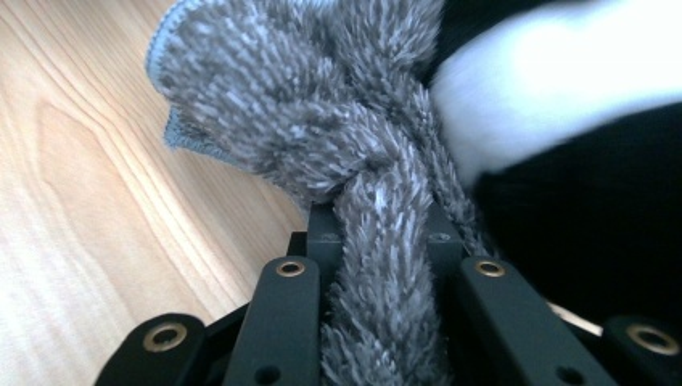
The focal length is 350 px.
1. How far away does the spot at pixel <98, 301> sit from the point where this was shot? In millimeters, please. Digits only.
118
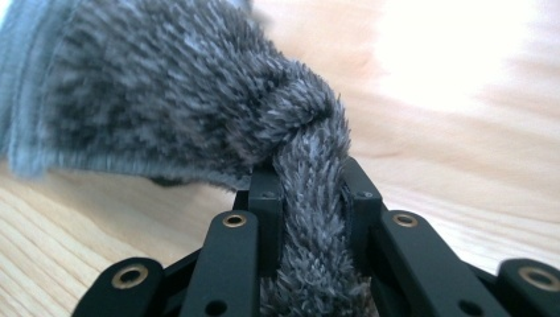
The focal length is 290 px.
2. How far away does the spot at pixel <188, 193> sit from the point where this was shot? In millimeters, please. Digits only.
177
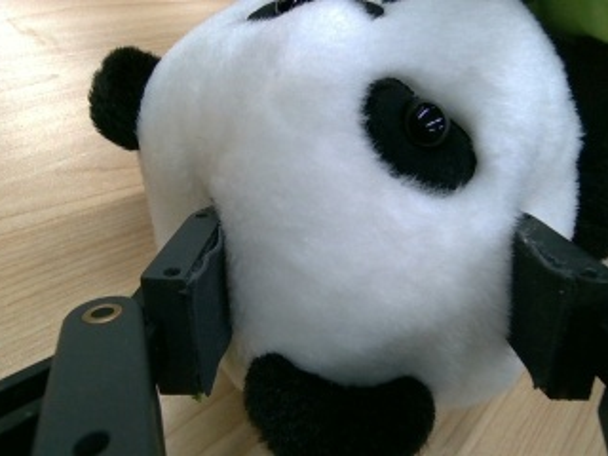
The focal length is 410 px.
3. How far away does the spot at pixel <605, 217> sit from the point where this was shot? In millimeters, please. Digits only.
109
